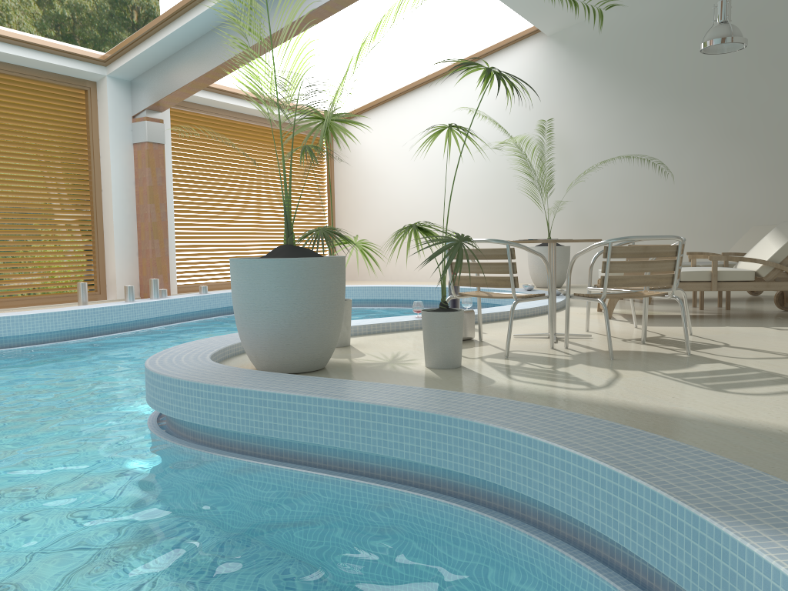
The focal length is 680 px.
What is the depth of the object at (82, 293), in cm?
821.6
